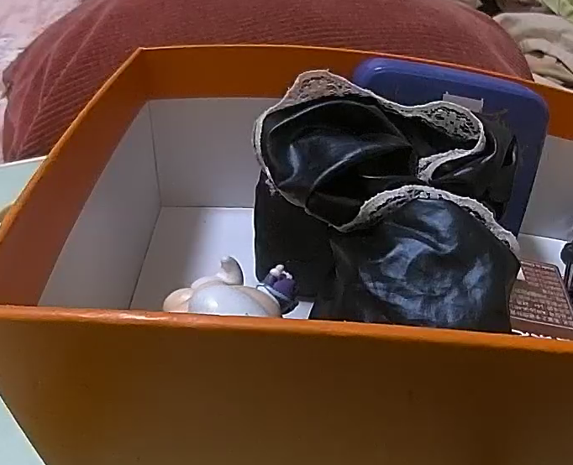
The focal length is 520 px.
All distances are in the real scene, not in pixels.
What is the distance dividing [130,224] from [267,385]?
3.81 inches

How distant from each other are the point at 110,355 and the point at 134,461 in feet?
0.100

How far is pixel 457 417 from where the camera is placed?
79 mm

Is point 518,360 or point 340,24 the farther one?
point 340,24

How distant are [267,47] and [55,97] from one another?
13.6cm

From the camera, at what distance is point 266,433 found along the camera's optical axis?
8.2 centimetres

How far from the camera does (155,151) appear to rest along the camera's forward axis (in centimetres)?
18.5

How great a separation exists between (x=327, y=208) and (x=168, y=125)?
87 mm

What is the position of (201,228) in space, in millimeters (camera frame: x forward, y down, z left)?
(185, -2, 30)

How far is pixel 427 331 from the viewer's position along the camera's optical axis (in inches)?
2.78

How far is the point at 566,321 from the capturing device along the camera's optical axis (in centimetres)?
13.4

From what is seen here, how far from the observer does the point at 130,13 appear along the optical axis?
10.26 inches

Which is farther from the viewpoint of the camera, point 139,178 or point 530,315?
point 139,178

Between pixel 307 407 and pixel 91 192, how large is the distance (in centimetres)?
7.8

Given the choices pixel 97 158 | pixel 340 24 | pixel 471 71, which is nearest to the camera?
pixel 97 158

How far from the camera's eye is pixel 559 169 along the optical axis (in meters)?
0.183

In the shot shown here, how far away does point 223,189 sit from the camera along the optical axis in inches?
7.56

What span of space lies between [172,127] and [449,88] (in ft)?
0.308

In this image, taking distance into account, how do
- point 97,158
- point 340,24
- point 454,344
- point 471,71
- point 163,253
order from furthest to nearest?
point 340,24
point 163,253
point 471,71
point 97,158
point 454,344

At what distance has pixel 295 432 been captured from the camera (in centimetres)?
8.2

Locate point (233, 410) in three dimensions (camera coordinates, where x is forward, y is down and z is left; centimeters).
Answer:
(7.9, 2.9, 0.8)

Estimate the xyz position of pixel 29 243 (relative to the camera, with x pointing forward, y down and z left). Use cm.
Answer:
(9.0, 0.0, 4.8)
